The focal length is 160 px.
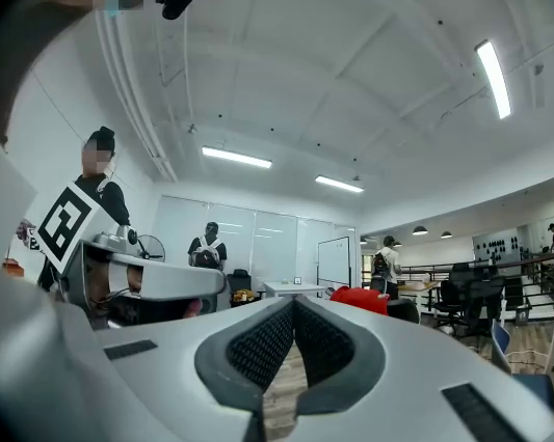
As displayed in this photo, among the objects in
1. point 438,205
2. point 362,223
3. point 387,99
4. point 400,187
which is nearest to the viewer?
point 387,99

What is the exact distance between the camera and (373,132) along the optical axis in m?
2.716

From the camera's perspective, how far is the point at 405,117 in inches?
84.43

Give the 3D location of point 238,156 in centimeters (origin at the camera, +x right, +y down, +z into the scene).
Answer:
(-69.5, -114.6, 264.5)

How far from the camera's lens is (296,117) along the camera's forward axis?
8.996 feet

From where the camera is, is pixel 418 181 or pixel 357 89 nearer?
pixel 357 89

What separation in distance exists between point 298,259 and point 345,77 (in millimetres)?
4017

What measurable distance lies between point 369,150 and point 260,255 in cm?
372.8

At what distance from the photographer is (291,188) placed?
4.384 metres

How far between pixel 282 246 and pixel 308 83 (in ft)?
11.513

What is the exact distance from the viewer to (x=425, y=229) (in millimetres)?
3881

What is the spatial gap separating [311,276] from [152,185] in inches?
181.22

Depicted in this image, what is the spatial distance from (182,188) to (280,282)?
326.1 cm

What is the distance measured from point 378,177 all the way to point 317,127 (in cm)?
268.1

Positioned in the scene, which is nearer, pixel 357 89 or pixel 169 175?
pixel 357 89

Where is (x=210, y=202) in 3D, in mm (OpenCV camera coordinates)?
(-1598, -430, 3641)

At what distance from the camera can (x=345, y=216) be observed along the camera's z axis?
4771 millimetres

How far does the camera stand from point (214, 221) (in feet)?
11.797

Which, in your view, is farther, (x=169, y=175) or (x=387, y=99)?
(x=169, y=175)

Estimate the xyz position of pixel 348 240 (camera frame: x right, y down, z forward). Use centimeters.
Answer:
(138.1, 37.9, 282.4)

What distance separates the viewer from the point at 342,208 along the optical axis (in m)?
4.805

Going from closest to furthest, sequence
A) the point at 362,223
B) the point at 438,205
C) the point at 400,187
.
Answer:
the point at 438,205 → the point at 400,187 → the point at 362,223

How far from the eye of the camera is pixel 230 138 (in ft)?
10.630
